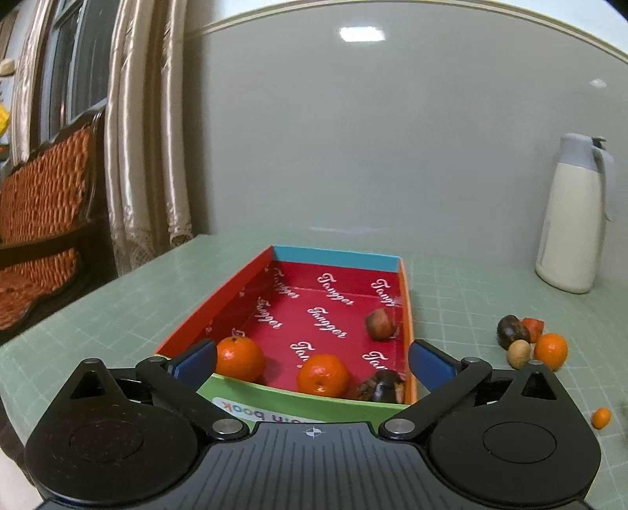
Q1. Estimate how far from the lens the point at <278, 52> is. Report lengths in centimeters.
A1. about 49.9 centimeters

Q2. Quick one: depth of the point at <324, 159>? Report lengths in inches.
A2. about 21.9 inches

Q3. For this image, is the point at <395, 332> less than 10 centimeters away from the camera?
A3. no

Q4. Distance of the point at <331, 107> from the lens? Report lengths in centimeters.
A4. about 51.3 centimeters

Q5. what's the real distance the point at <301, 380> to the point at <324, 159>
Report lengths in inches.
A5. about 18.5 inches

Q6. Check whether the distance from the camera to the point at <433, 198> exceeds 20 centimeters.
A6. yes

